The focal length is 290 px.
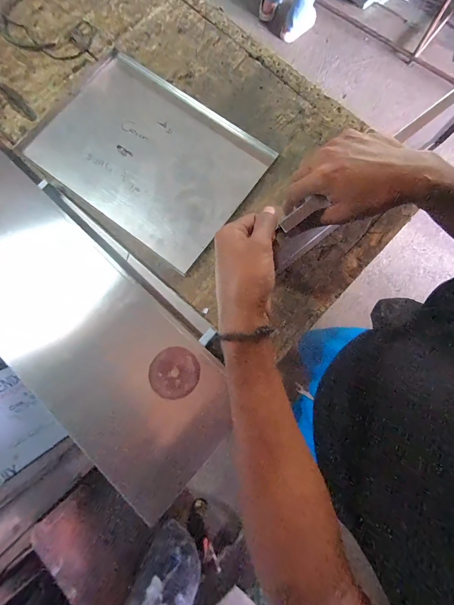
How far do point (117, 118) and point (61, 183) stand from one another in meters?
0.205

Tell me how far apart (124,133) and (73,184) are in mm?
169

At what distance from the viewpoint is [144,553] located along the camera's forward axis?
0.884 meters

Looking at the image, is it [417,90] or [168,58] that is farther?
[417,90]

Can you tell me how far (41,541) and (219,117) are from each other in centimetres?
109.4

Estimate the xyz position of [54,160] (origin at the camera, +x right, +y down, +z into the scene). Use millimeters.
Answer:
(-399, -335, 669)

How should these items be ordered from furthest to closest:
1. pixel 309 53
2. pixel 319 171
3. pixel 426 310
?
pixel 309 53, pixel 426 310, pixel 319 171

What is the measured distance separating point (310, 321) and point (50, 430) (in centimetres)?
115.1

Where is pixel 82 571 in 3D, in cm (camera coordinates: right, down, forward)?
(-34.2, 63.7, 78.3)

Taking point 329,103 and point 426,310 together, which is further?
point 329,103

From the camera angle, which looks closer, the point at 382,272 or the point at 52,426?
the point at 52,426

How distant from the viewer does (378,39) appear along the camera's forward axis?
5.016 ft

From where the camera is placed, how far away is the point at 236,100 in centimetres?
67.4

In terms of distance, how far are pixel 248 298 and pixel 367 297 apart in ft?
4.389

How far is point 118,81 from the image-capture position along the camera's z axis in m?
0.676

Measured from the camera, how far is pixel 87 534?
33.39 inches

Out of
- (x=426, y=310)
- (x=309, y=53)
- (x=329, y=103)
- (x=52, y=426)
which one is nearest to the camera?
(x=426, y=310)

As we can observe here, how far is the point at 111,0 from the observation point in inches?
28.34

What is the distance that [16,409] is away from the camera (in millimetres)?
1198

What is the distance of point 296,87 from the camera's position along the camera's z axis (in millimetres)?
658

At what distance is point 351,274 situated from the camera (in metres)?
0.602

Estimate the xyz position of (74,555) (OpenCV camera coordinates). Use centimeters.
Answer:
(-37.1, 61.7, 80.2)

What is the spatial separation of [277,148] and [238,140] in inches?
3.76
